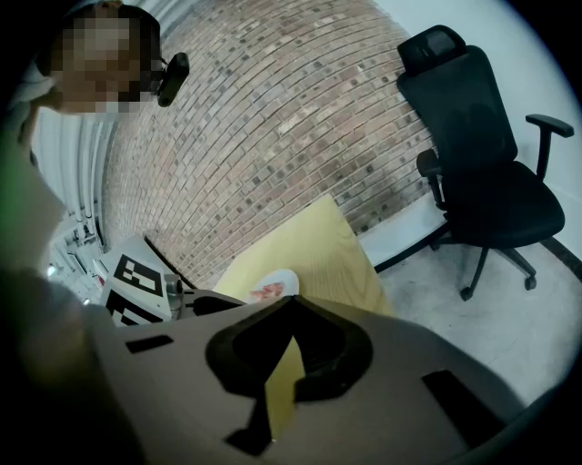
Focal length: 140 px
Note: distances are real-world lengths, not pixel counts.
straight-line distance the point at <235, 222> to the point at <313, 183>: 21.6 inches.
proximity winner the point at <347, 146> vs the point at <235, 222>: The point at <347, 146>.
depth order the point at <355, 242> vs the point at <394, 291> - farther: The point at <394, 291>.
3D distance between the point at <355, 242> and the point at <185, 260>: 58.3 inches.
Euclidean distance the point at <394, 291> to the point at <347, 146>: 36.0 inches.
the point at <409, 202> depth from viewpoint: 27.0 inches.
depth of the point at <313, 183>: 28.0 inches.
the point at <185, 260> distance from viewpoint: 44.0 inches.
